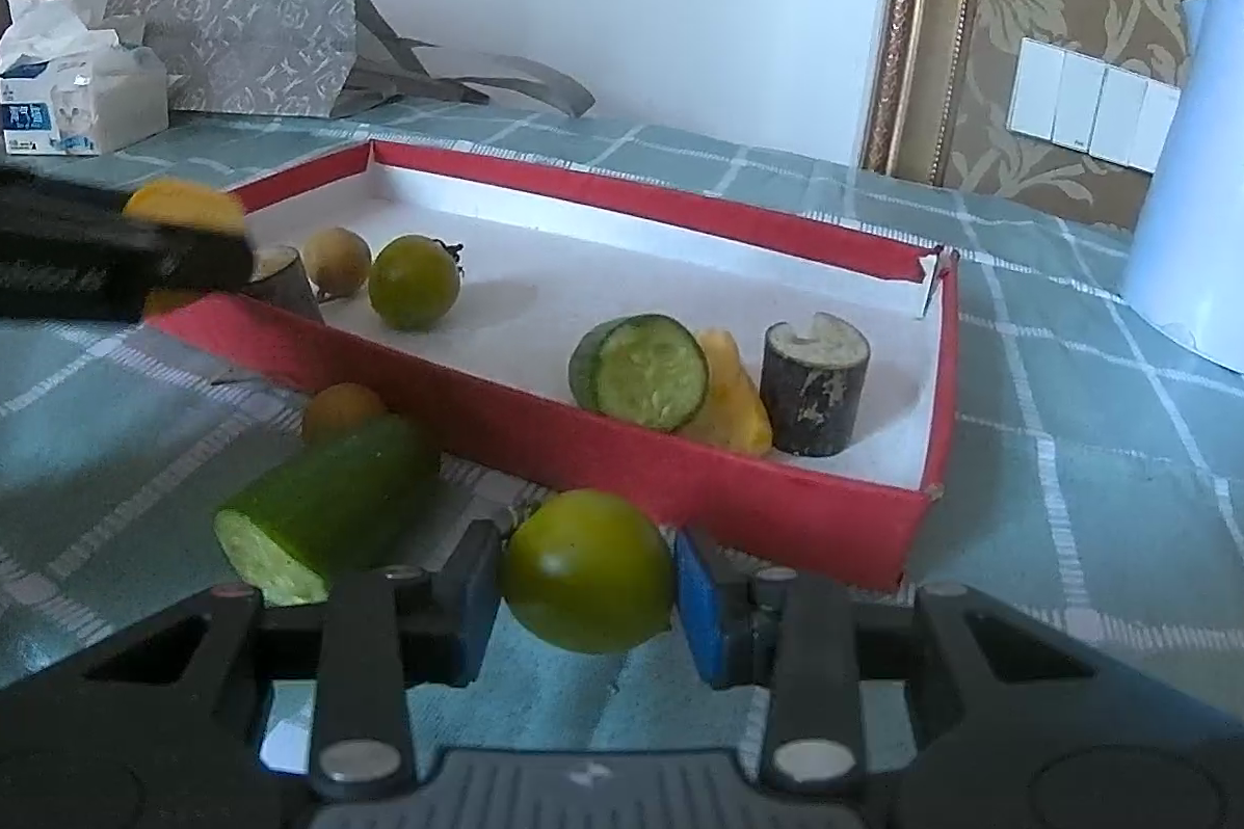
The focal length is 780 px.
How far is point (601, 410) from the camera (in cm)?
20.4
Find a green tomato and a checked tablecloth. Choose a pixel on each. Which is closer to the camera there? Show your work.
Green tomato: at (587, 570), depth ≈ 13.1 cm
Checked tablecloth: at (1131, 524), depth ≈ 22.4 cm
Comparison: 13.1 < 22.4
Closer to the camera: green tomato
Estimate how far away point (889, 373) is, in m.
0.29
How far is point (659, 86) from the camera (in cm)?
80.3
